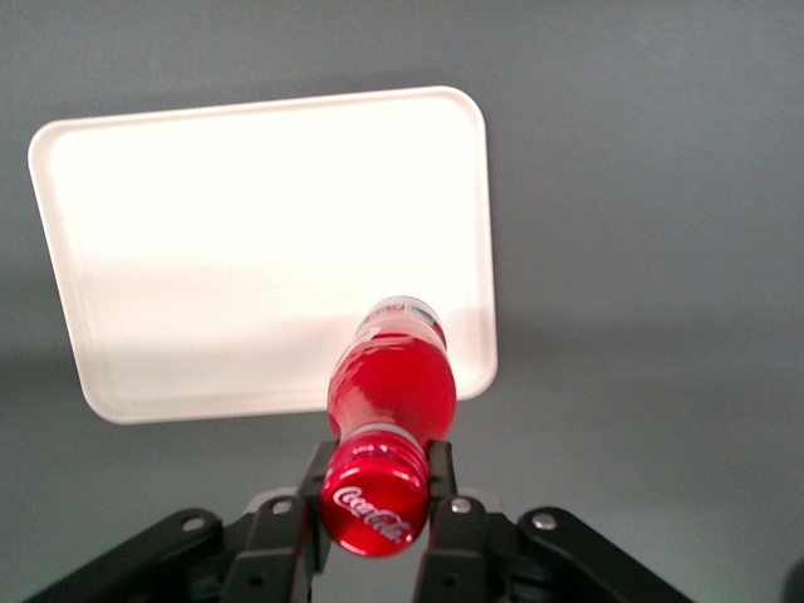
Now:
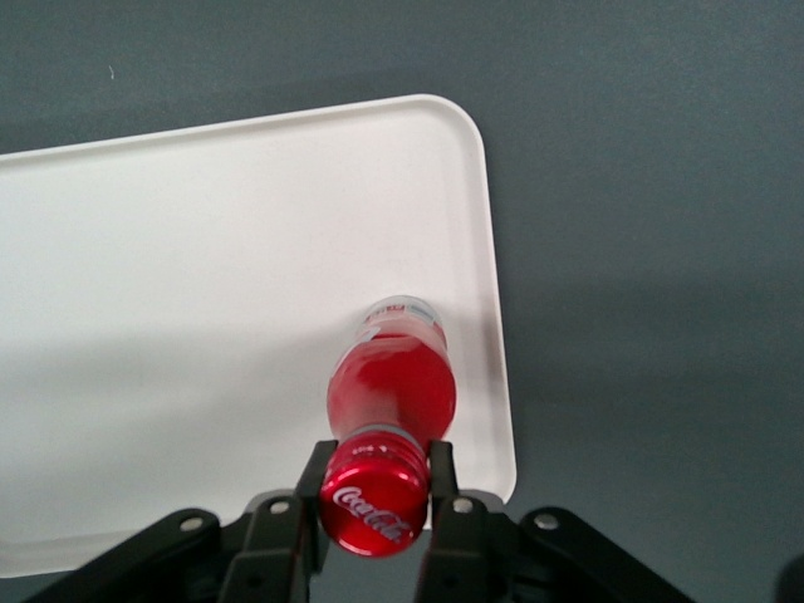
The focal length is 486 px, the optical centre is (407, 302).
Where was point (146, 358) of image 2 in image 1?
[231, 262]
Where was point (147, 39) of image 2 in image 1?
[251, 36]
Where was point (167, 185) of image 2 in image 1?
[256, 138]
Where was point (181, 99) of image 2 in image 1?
[271, 79]
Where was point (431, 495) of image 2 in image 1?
on the gripper
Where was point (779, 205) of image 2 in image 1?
[682, 175]
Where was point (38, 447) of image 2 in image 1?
[147, 325]
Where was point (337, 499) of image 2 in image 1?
moved
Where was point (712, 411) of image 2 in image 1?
[633, 323]
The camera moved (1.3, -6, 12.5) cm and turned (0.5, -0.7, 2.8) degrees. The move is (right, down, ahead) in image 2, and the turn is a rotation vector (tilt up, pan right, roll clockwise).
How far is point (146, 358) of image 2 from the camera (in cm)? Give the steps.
In image 1: (231, 262)
Lens distortion: small
With the camera's turn undone = (231, 262) rotated by (-0.5, 0.7, -2.8) degrees = (236, 275)
Parallax in x = 236 - 146 = 90 px
Pixels from centre = 236 - 407 = -171 px
Depth = (focal length * move right - pixels from centre * move ahead) / parallax = (486 * 1.3 - (-171) * 12.5) / 90 = (631.8 - (-2137.5)) / 90 = 2769.3 / 90 = 30.8 cm
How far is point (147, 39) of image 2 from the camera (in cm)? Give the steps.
In image 1: (251, 36)
Lens distortion: small
With the camera's turn undone = (251, 36) rotated by (-0.5, 0.7, -2.8) degrees = (246, 50)
Parallax in x = 246 - 147 = 99 px
Pixels from centre = 246 - 407 = -161 px
Depth = (focal length * move right - pixels from centre * move ahead) / parallax = (486 * 1.3 - (-161) * 12.5) / 99 = (631.8 - (-2012.5)) / 99 = 2644.3 / 99 = 26.7 cm
